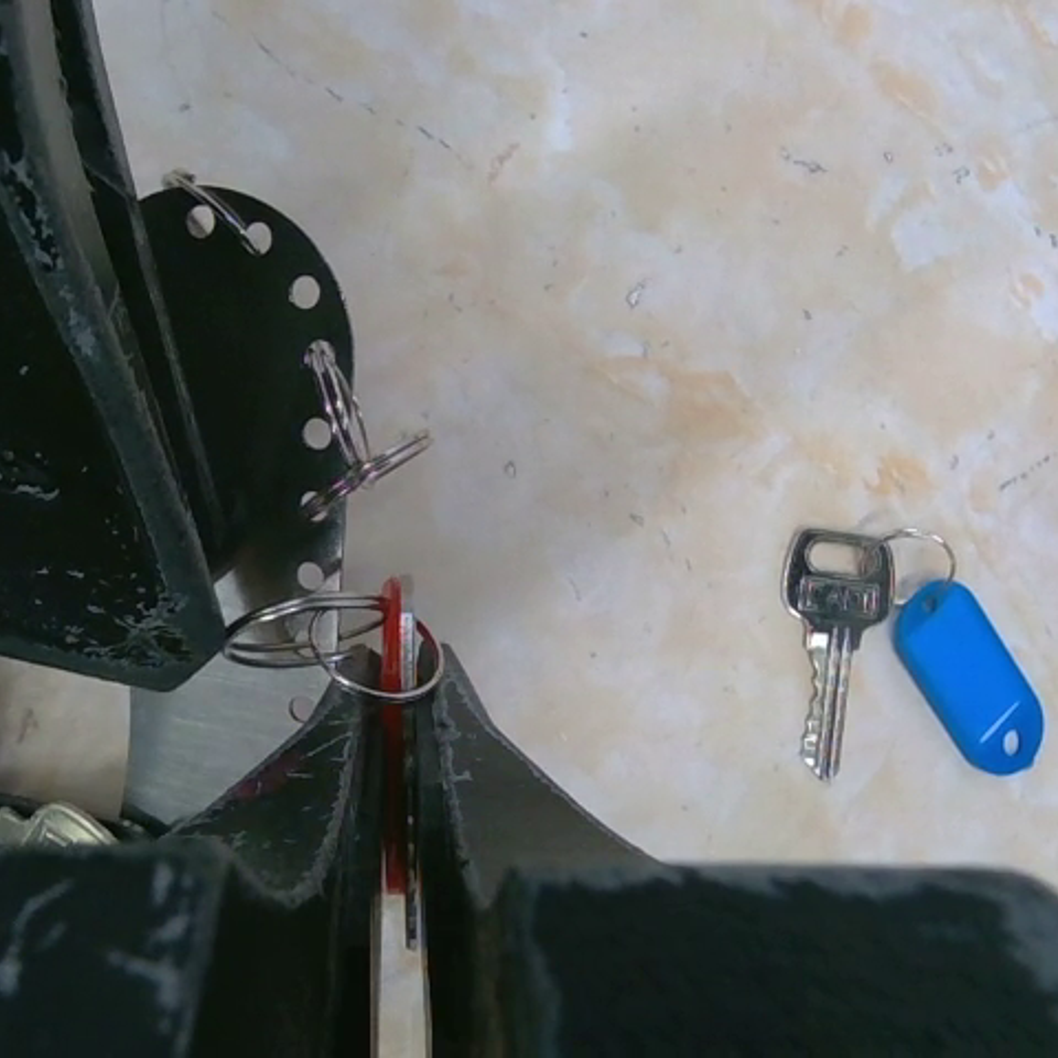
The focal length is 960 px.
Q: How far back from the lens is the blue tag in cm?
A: It's roughly 20 cm from the lens.
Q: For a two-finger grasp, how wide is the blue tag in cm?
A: About 2 cm across.
